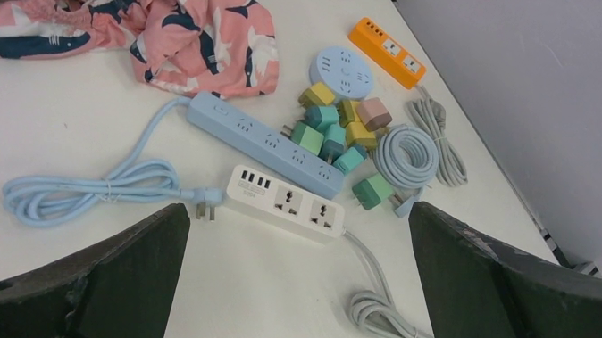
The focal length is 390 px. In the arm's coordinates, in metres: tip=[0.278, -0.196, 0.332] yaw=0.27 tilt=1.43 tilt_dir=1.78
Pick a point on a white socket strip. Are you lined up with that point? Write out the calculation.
White socket strip: pixel (272, 201)
Going straight down, the gripper lands at: (183, 323)
Gap right in the image: about 0.084 m
Gap up in the image: about 0.142 m
Image right, in the arm's axes = (cos(yaw), sin(yaw)) = (cos(0.27), sin(0.27)) = (0.964, 0.267)
Image up, in the arm's axes = (-sin(yaw), cos(yaw)) = (-0.267, 0.964)
Move = gap right * image right + gap up * image up = 0.084 * (0.964, 0.267) + 0.142 * (-0.267, 0.964) = (0.043, 0.159) m
Target = tip + move = (0.278, -0.196) + (0.043, 0.159) = (0.321, -0.037) m
Length of the move = sqrt(0.043^2 + 0.159^2) = 0.165 m
Lined up (within 0.02 m)? 0.165 >= 0.02, so no
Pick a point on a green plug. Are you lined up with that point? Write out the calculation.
Green plug: pixel (372, 190)
Going straight down, the gripper lands at: (183, 323)
Gap right in the image: about 0.234 m
Gap up in the image: about 0.186 m
Image right, in the arm's axes = (cos(yaw), sin(yaw)) = (cos(0.27), sin(0.27)) = (0.964, 0.267)
Image up, in the arm's axes = (-sin(yaw), cos(yaw)) = (-0.267, 0.964)
Move = gap right * image right + gap up * image up = 0.234 * (0.964, 0.267) + 0.186 * (-0.267, 0.964) = (0.176, 0.242) m
Target = tip + move = (0.278, -0.196) + (0.176, 0.242) = (0.454, 0.046) m
Length of the move = sqrt(0.176^2 + 0.242^2) = 0.299 m
Lined up (within 0.02 m)? 0.299 >= 0.02, so no
